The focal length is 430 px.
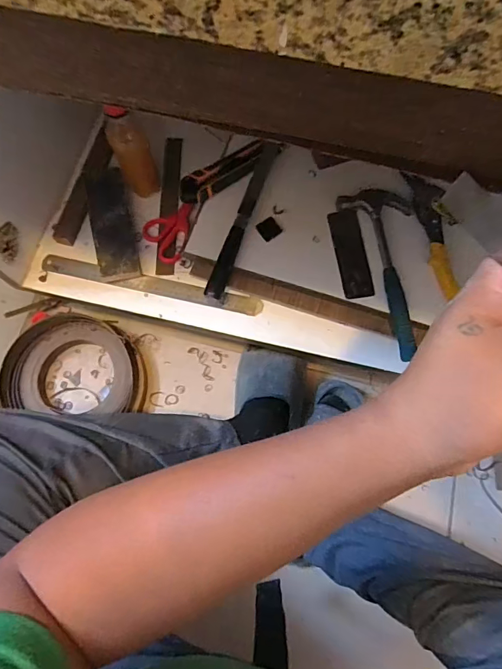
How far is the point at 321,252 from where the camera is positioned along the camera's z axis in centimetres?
63.0

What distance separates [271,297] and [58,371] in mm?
419

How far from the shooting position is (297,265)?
626mm

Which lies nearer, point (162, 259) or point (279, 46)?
point (279, 46)

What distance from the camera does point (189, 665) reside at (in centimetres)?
32.8

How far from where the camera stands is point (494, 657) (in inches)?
16.44

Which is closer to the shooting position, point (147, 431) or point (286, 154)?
point (147, 431)

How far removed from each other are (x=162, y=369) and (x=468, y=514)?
0.567 m

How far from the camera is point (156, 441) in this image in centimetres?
54.8

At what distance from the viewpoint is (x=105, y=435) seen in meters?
0.522

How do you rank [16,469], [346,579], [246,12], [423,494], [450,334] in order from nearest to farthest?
[246,12] → [450,334] → [16,469] → [346,579] → [423,494]

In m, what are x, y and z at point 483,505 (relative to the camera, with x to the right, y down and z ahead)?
(0.382, 0.281, 0.713)

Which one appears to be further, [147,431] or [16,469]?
[147,431]

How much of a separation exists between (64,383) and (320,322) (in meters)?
0.469

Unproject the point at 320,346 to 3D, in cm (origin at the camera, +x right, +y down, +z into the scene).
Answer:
(10.3, 1.8, 64.3)

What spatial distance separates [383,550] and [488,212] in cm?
52.7

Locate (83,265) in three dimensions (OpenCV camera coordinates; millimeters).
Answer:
(-265, -110, 688)

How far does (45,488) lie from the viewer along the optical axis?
1.473ft

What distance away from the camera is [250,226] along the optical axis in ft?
2.064

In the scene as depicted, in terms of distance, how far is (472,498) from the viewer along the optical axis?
28.21 inches

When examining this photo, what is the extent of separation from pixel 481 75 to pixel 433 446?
150mm

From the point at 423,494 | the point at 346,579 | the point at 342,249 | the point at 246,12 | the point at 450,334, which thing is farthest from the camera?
the point at 423,494

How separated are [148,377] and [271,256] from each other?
31.6 centimetres
